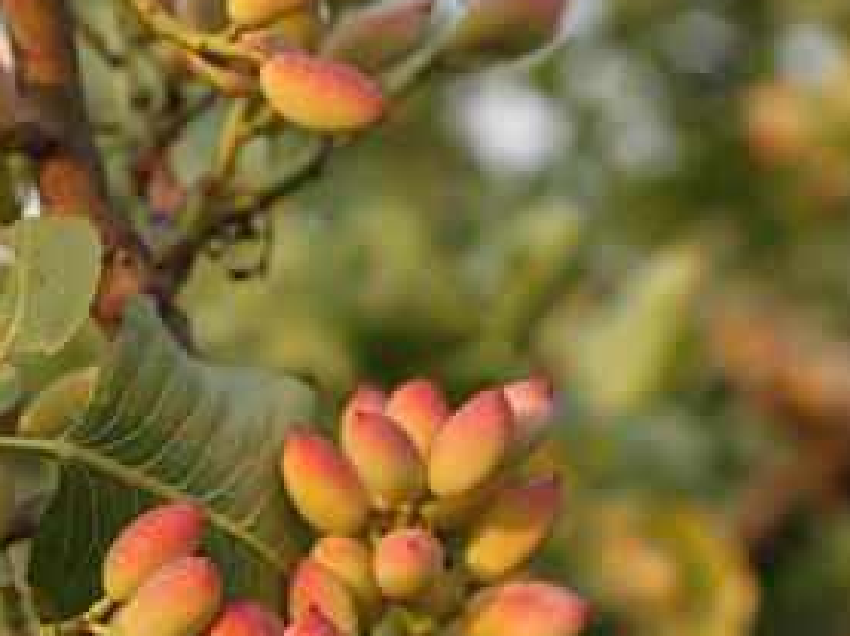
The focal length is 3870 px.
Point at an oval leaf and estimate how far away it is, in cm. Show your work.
Pixel: (172, 463)
Edges: (29, 576), (291, 380)
Size in pixels = sqrt((291 - 29)^2 + (576 - 380)^2) = 327 px
Physical size ≈ 5.2 cm
Depth = focal length * physical size / size in pixels = 3870 * 5.2 / 327 = 61.5 cm
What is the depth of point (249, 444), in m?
0.63
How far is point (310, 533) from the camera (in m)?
0.64
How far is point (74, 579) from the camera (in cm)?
60.7
